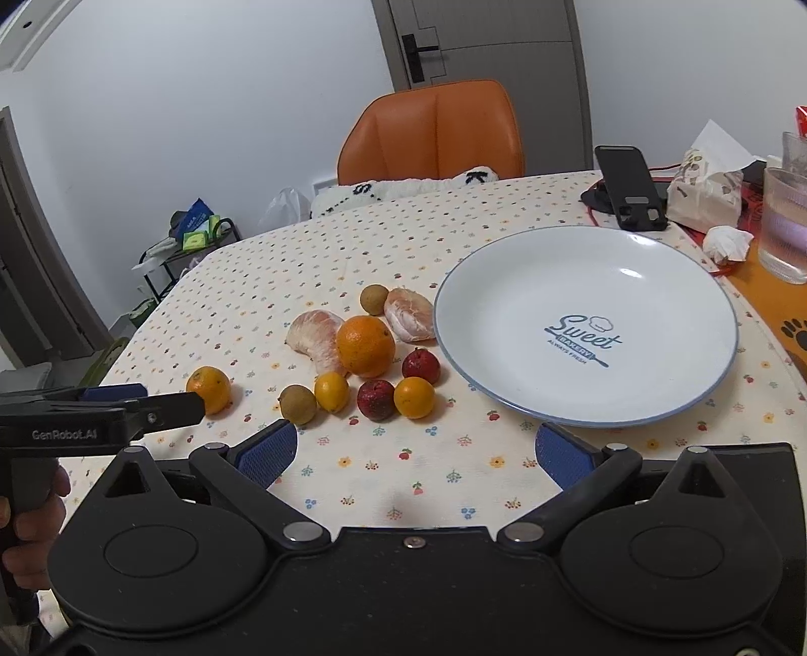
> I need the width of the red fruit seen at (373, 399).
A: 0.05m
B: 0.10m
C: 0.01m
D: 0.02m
D
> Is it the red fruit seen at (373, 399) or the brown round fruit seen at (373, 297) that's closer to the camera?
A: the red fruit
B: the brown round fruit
A
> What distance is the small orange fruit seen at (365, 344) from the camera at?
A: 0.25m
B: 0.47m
A
